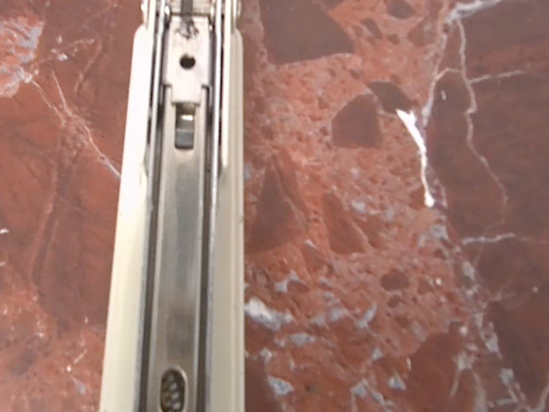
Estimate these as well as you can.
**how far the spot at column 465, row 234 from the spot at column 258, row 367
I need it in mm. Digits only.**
66

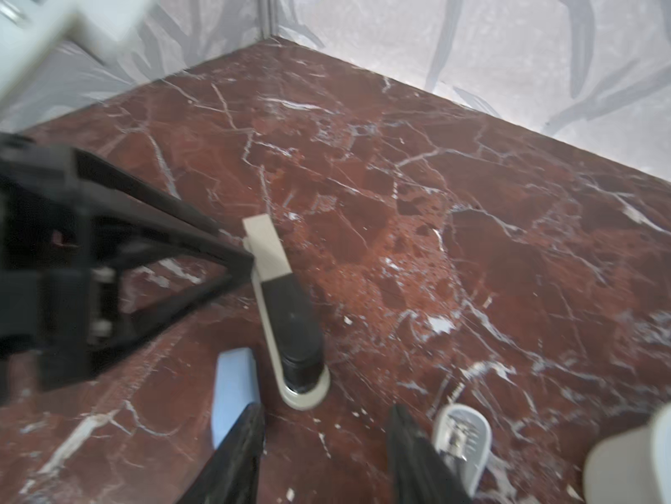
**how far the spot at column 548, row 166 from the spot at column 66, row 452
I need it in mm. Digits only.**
550

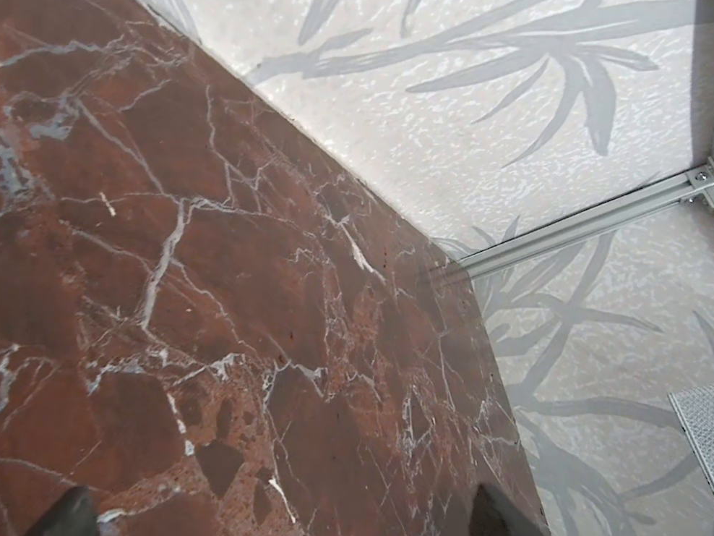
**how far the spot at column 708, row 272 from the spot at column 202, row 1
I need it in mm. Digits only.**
787

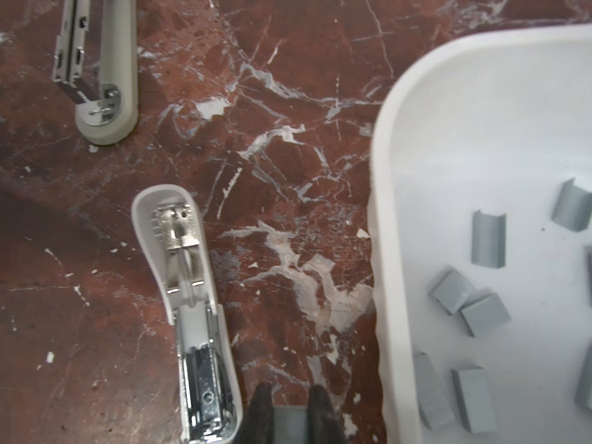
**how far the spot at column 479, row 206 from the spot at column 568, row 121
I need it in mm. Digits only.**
47

